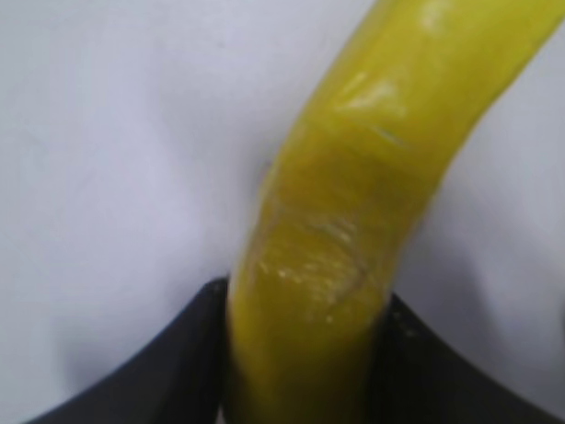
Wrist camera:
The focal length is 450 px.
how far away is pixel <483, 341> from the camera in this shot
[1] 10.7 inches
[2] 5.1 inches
2
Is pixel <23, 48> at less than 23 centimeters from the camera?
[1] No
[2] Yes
2
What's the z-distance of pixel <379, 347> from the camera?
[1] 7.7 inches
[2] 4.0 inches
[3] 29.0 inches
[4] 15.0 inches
2
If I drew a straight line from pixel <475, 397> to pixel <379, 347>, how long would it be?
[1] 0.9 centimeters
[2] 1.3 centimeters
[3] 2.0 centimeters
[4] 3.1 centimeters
4
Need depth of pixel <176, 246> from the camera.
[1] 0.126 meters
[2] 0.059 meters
1
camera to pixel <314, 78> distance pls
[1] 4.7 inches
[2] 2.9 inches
1
